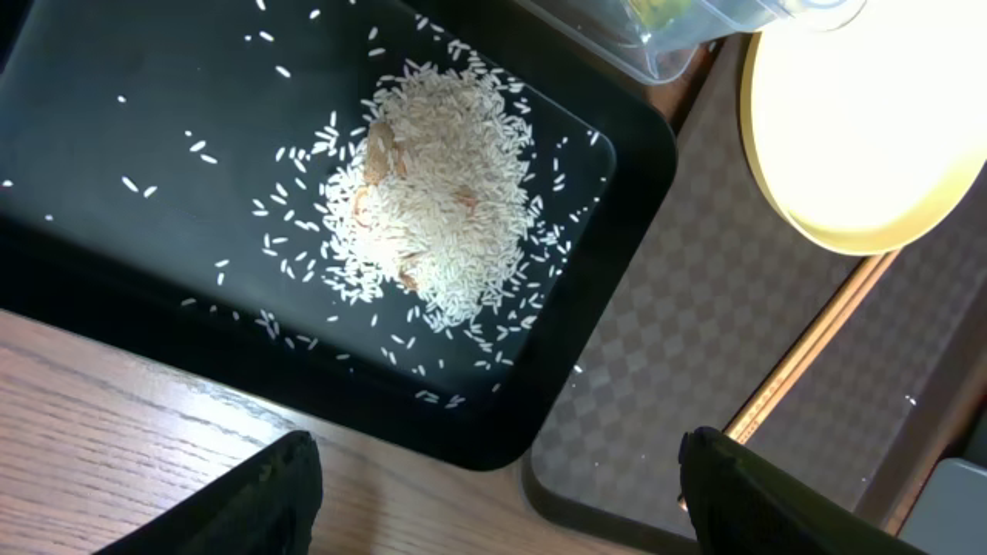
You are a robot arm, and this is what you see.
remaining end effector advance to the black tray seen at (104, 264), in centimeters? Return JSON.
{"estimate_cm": 12.3}
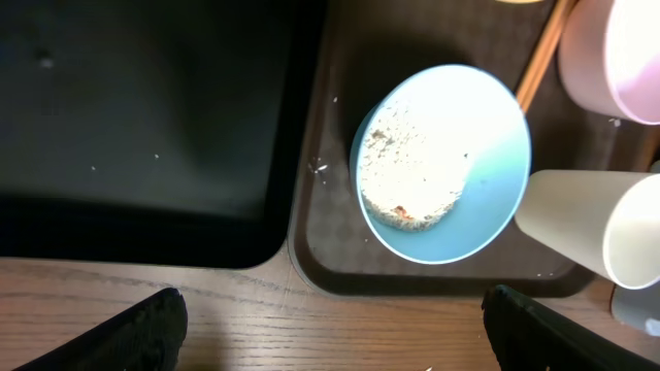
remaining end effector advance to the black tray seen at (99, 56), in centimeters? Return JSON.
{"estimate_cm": 12.1}
